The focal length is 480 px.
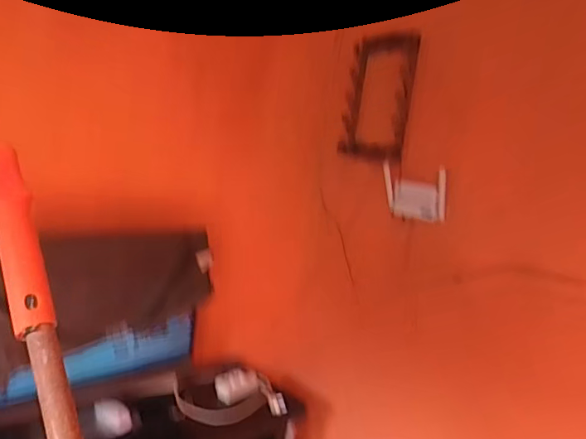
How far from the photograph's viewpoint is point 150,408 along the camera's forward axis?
56.61 inches

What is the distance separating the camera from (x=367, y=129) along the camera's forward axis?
1.72 meters

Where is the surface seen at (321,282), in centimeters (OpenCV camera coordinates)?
(11.3, 25.0, 193.8)

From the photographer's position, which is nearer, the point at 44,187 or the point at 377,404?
the point at 44,187

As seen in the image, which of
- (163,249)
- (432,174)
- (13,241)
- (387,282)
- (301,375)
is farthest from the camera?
(301,375)

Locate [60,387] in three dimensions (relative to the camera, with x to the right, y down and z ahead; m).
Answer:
(-0.164, 0.118, 0.338)

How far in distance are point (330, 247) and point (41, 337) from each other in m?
1.58

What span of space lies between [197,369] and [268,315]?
568 mm

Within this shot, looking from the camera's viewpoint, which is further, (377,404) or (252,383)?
(377,404)

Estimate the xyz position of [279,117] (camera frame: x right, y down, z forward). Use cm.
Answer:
(-5.2, -39.9, 188.6)

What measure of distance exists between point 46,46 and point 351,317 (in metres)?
1.38

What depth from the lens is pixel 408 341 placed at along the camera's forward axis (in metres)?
1.73

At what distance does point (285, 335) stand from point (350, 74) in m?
1.09

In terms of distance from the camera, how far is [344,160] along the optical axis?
179.1 cm

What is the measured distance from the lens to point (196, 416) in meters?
1.47

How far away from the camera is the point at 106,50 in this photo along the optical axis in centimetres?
147.3

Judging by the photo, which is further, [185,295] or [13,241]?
[185,295]

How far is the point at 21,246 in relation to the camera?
37.0 centimetres

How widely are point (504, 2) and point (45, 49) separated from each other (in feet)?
4.01

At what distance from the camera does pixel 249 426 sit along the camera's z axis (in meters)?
1.53

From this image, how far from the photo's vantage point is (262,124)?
191.8cm

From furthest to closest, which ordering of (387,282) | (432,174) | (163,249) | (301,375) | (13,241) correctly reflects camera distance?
(301,375) > (387,282) > (432,174) > (163,249) > (13,241)

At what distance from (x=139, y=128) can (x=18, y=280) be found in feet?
4.23
